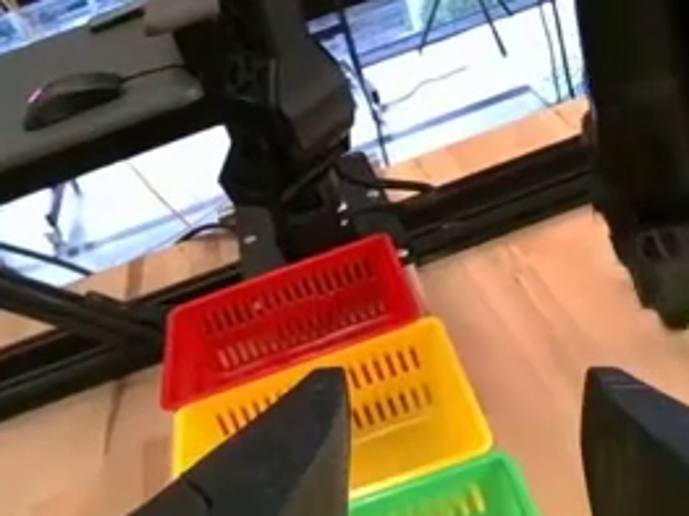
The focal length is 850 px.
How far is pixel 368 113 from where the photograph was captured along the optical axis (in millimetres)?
3155

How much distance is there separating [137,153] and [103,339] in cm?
43.3

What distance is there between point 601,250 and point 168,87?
0.609 m

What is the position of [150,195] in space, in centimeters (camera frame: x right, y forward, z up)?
(-67.4, 302.8, 22.2)

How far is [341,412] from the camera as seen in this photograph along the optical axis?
0.093 meters

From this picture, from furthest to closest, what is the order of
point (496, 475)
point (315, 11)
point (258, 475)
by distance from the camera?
1. point (315, 11)
2. point (496, 475)
3. point (258, 475)

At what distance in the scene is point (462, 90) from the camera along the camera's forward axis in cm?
313.4

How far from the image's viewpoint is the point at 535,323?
526mm

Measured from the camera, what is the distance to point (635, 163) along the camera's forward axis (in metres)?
0.385

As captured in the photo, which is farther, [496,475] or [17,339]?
[17,339]

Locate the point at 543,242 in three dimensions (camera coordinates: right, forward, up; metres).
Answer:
(0.144, 0.601, 0.011)

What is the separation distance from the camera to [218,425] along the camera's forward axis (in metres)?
0.472

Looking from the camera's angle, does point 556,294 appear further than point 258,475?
Yes

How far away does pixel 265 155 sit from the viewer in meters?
0.558

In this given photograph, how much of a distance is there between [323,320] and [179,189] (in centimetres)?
246.2

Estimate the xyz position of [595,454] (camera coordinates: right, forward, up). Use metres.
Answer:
(0.029, 0.097, -0.023)

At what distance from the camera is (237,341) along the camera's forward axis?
57.4 centimetres

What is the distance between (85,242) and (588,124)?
268.3cm

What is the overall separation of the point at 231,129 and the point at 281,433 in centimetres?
49.4

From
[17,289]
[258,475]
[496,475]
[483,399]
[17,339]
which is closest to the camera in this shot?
[258,475]

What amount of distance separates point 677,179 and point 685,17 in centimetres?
7.4

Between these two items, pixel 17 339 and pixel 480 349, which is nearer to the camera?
pixel 480 349

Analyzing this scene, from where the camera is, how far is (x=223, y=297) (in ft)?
1.857
